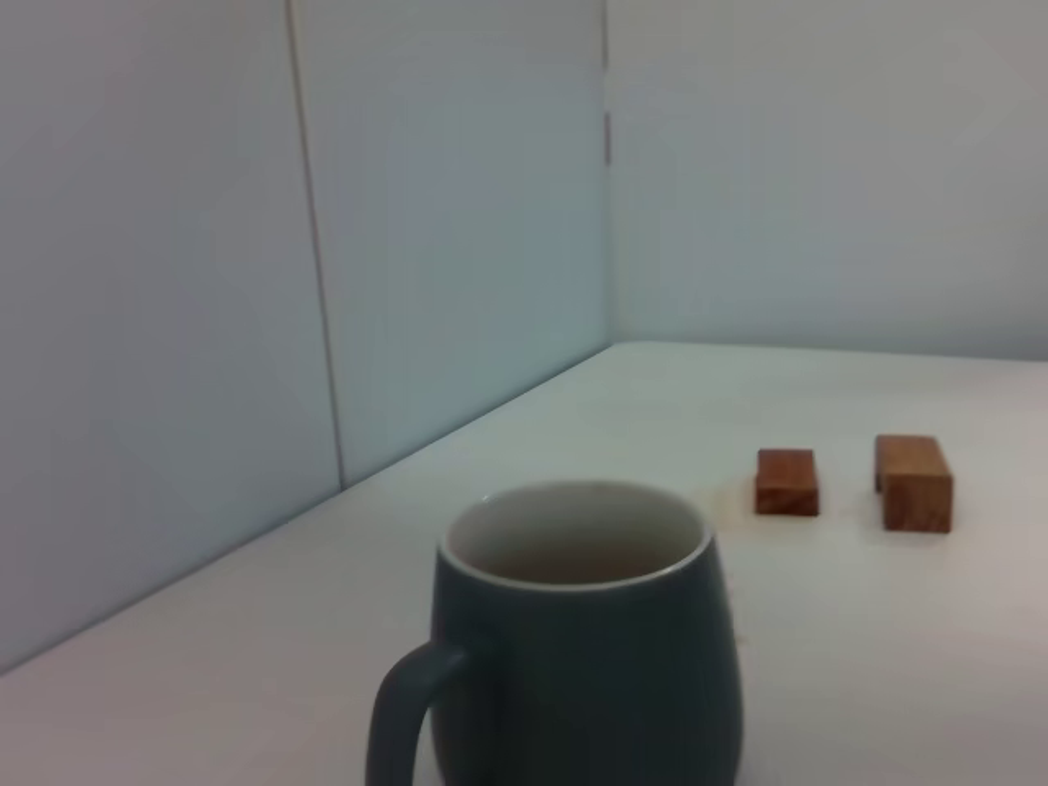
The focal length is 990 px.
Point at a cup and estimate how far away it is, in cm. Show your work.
Position in the image: (577, 664)
Edges: (431, 633), (732, 633)
Size in the image = 732 − 431 = 301 px
Physical size ≈ 8.2 cm
Distance from the camera = focal length × physical size ÷ size in the image = 990 × 8.2 ÷ 301 = 27.0 cm
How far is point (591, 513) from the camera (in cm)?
31.0
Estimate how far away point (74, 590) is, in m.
0.422
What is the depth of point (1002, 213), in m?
0.732
